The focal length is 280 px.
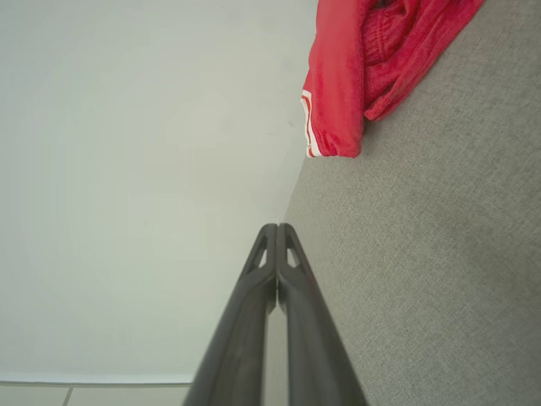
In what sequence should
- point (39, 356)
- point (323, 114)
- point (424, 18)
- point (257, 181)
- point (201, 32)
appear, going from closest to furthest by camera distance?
point (424, 18)
point (323, 114)
point (201, 32)
point (257, 181)
point (39, 356)

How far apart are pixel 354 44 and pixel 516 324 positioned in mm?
177

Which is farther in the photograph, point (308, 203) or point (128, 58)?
point (128, 58)

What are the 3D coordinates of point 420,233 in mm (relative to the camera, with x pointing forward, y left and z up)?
(166, -92, -19)

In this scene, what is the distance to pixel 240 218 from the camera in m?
0.677

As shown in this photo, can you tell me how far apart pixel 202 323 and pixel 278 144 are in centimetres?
55.7

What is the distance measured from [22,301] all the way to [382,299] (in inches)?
35.81

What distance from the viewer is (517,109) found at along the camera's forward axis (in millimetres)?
120

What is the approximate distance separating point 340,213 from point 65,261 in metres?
0.687

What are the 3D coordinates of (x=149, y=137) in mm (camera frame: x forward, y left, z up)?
(560, 239, 128)

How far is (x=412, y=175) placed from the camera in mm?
179

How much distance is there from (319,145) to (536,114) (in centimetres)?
14.5

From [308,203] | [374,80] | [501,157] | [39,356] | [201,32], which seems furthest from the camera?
[39,356]

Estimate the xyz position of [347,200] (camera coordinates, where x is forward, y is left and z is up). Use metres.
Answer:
(0.257, -0.071, 0.002)

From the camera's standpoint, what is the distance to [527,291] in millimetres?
108

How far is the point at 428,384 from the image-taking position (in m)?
0.147

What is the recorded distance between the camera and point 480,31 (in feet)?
0.467

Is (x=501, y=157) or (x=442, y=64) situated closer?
(x=501, y=157)

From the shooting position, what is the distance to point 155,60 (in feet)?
1.594

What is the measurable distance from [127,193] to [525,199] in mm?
653

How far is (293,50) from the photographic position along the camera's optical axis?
0.483 metres

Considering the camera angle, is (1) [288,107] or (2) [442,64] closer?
(2) [442,64]

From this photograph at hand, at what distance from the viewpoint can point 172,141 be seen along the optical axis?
56.7 cm
